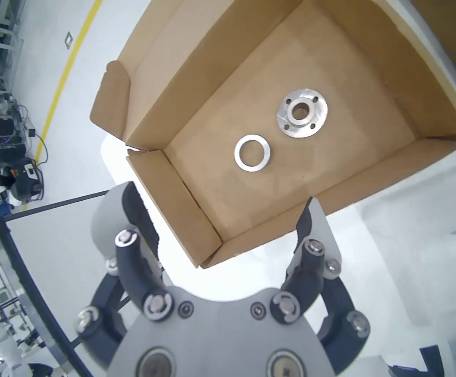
Teleop here, how wide is the round metal flange at [312, 105] so I can set the jaws? Roughly is fine.
The round metal flange at [312, 105]: about 0.06 m.

Do you know how wide the silver washer at [249, 137] is? Roughly is fine.
0.05 m or so.

For this image, determine the depth of the round metal flange at [312, 105]. Roughly is fine.
0.18 m, roughly.

